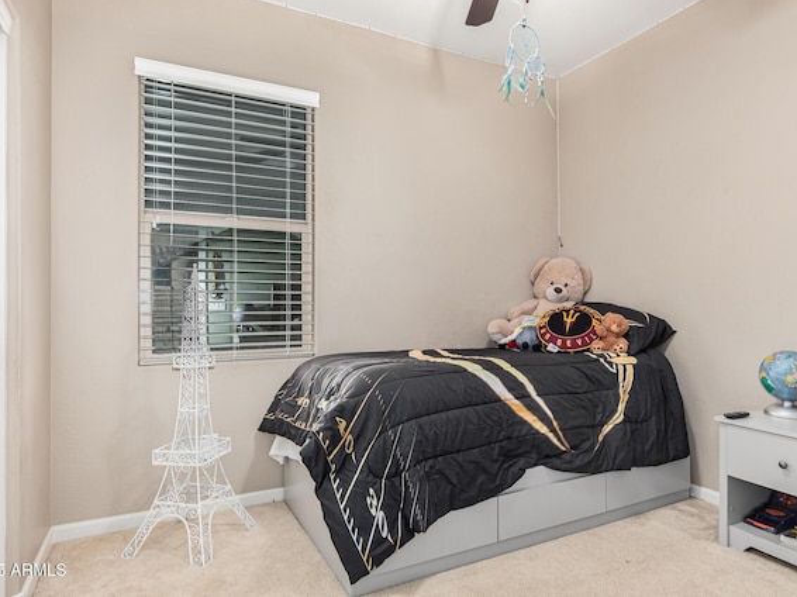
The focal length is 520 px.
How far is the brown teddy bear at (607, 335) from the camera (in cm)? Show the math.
Edge pixels: (610, 312), (610, 353)
Real size ≈ 21.7 cm
Apparent size = 353 - 312 = 41 px
Depth = focal length · real size / apparent size = 520 · 21.7 / 41 = 275.2 cm
